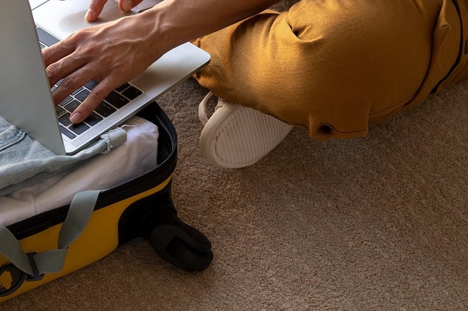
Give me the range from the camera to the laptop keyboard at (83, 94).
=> Approximately 105.1 centimetres.
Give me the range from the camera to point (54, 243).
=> Approximately 102.8 centimetres.
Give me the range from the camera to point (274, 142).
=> Approximately 120.7 centimetres.
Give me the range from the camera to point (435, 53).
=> Approximately 111.3 centimetres.
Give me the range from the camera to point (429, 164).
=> Approximately 122.2 centimetres.
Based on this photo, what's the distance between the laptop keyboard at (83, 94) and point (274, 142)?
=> Approximately 27.1 centimetres.
